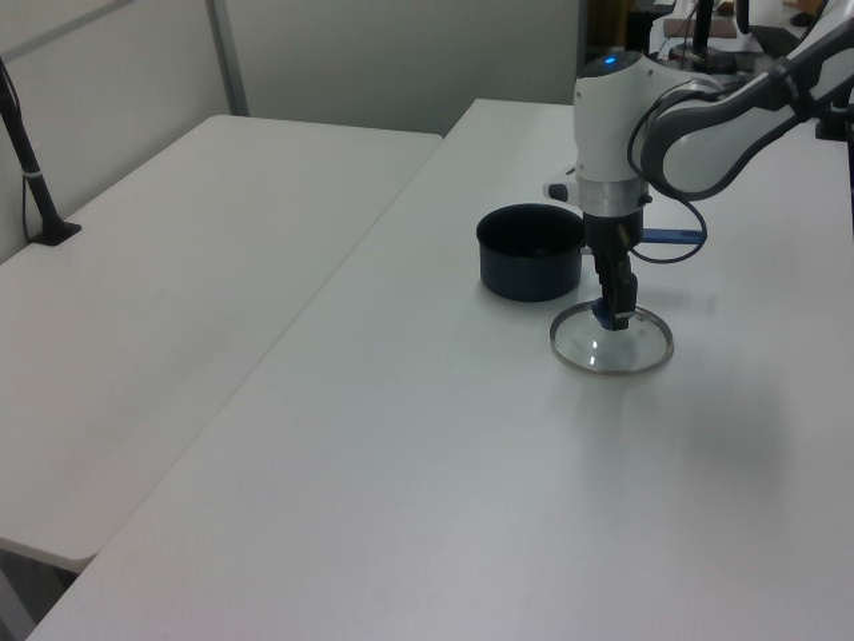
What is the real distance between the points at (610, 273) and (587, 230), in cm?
6.5
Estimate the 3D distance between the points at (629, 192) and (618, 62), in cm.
15.2
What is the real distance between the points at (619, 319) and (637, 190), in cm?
18.6
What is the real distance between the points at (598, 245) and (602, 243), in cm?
0.6
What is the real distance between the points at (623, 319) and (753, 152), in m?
0.303
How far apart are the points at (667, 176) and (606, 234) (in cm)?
16.3
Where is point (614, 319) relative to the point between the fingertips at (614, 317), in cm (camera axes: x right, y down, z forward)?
-0.9, 0.4, -3.8
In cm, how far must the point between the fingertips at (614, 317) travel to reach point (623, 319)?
4.6
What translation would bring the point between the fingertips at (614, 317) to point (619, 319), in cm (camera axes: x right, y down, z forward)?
-0.4, 0.4, -4.6
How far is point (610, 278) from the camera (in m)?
1.054
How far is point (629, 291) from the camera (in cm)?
102.1
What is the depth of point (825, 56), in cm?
78.2
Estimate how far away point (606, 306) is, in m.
1.142
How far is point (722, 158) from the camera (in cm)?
83.2
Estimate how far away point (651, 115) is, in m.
0.907
